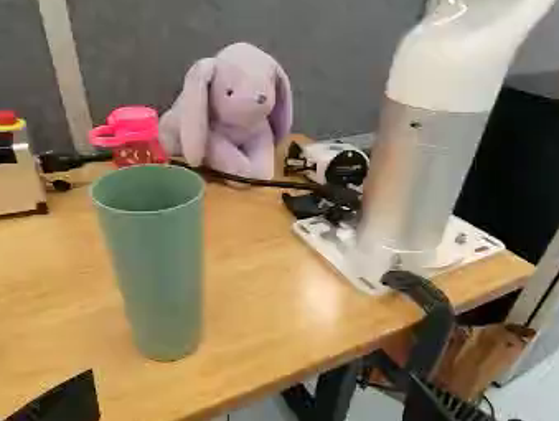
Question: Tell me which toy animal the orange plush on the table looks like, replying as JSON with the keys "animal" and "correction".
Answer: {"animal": "rabbit", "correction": "The plush is light purple, not orange."}

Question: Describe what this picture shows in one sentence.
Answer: A wooden table holds a green cup, a light purple plush bunny, a bright pink container, some black cables and a silver and white robot arm base on a white plate.

Question: Tell me the distance from the viewpoint to the table near 15,294. (Unit: cm) Digits only.
Answer: 40.9

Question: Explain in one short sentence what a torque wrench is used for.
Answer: A torque wrench is used to tighten a bolt or nut to a specific torque.

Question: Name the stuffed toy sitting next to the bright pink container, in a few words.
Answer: A purple plush bunny

Question: Could you estimate how far the point at 424,93 is from the camera in cm? Digits only.
Answer: 44.5

